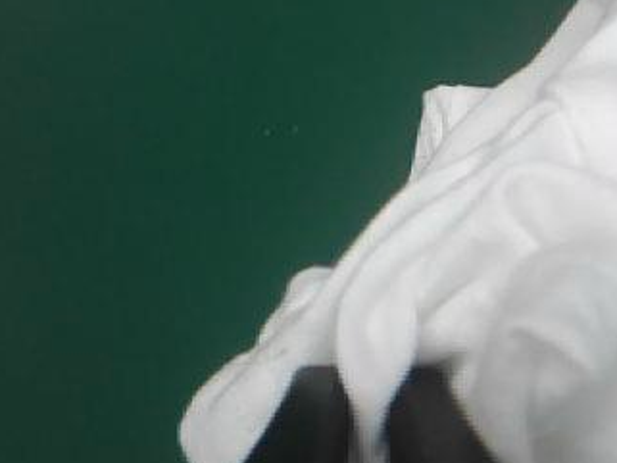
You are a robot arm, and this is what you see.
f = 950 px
Looking at this photo, would you say point (412, 35) is nearer to the camera than point (248, 181)? Write 1 for yes and 0 for no.
Answer: 1
Estimate depth: point (391, 85).
Answer: around 28.4 cm
Quick check: how far is point (477, 64) from point (164, 248)?
Answer: around 14.7 cm
Quick one: how much further out is point (6, 415) than point (164, 248)?
Answer: around 6.5 cm
